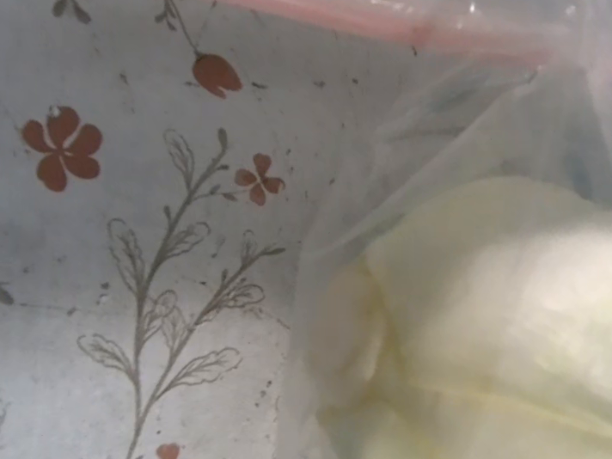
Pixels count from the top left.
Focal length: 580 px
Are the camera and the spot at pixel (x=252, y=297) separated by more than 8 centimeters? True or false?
True.
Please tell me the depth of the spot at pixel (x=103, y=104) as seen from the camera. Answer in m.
Approx. 0.148 meters.
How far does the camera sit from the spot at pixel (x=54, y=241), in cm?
Approx. 14.6 centimeters.
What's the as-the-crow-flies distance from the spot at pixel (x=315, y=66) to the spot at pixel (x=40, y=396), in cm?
Approx. 10.3 centimeters.
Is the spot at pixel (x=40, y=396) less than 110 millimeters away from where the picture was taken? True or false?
False.
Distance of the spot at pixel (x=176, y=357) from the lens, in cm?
Approx. 15.4 centimeters.
